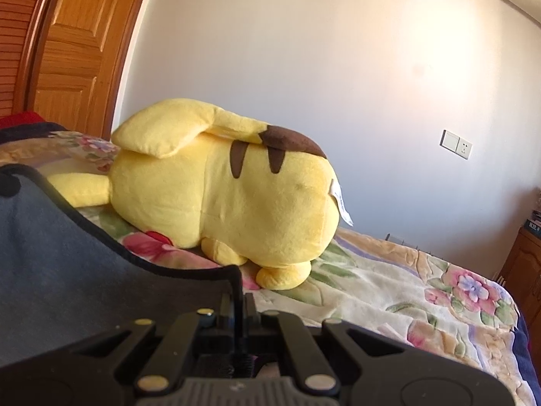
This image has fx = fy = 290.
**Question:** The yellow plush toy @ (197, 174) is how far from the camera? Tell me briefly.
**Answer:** About 404 mm from the camera.

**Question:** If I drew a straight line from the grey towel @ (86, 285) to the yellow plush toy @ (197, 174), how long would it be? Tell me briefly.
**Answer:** Just about 258 mm.

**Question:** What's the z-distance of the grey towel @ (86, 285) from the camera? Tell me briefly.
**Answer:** It's about 182 mm away.

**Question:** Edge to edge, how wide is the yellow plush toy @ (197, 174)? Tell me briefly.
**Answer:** roughly 216 mm

